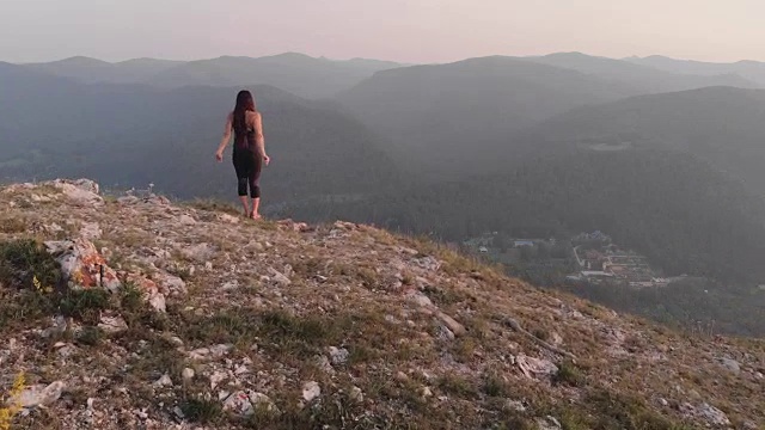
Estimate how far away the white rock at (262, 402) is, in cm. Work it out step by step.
Endpoints: (250, 400), (276, 405)
Actual size ≈ 25.3 cm
Size in the image = √((276 − 250)² + (405 − 400)²) = 26 px
Focal length ≈ 550 px
Depth = focal length × actual size ÷ size in the image = 550 × 25.3 ÷ 26 = 535.2 cm
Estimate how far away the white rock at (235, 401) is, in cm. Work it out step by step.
Endpoints: (222, 404), (253, 404)
Actual size ≈ 29.1 cm
Size in the image = 253 − 222 = 31 px
Depth = focal length × actual size ÷ size in the image = 550 × 29.1 ÷ 31 = 516.3 cm
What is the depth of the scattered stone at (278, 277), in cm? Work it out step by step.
Endpoints: (267, 269), (290, 283)
Actual size ≈ 40.4 cm
Size in the image = √((290 − 267)² + (283 − 269)²) = 27 px
Depth = focal length × actual size ÷ size in the image = 550 × 40.4 ÷ 27 = 823.0 cm
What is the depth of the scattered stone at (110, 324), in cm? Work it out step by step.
Endpoints: (97, 325), (127, 325)
Actual size ≈ 32.2 cm
Size in the image = 127 − 97 = 30 px
Depth = focal length × actual size ÷ size in the image = 550 × 32.2 ÷ 30 = 590.3 cm
